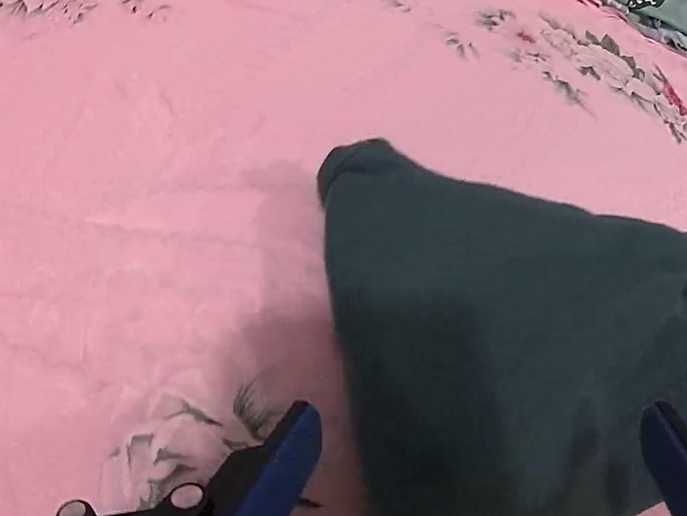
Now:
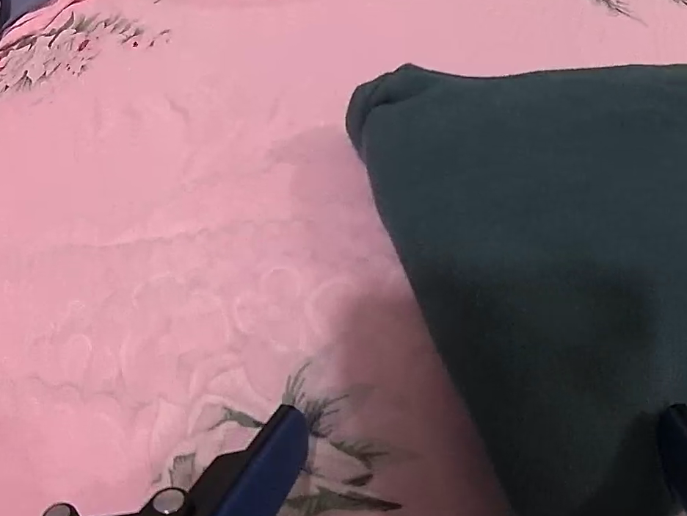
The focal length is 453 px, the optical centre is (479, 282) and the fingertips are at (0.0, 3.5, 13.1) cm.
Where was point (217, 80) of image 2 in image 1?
[206, 79]
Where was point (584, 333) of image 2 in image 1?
[482, 412]
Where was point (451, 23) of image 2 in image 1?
[423, 85]
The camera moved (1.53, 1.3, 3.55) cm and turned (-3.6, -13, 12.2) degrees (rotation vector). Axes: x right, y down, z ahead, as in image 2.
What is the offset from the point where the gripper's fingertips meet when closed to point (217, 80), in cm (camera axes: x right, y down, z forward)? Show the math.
In image 1: (206, 79)
Lens distortion: too large to triangulate
Depth ≈ 22.0 cm
Right of the camera ≈ -15.8 cm
Down from the camera ≈ -12.2 cm
From the fingertips = (right, down, depth) − fingertips = (-15.8, -12.2, 22.0) − (0.0, 3.5, 13.1) = (-15.8, -15.7, 8.9) cm
Is that point where the fingertips would close? no
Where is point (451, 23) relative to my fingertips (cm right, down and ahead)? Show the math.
In image 1: (423, 85)
Lens distortion: too large to triangulate
Depth ≈ 26.5 cm
Right of the camera ≈ -1.8 cm
Down from the camera ≈ -17.1 cm
From the fingertips = (right, down, depth) − fingertips = (-1.8, -17.1, 26.5) − (0.0, 3.5, 13.1) = (-1.8, -20.6, 13.4) cm
Is that point where the fingertips would close? no
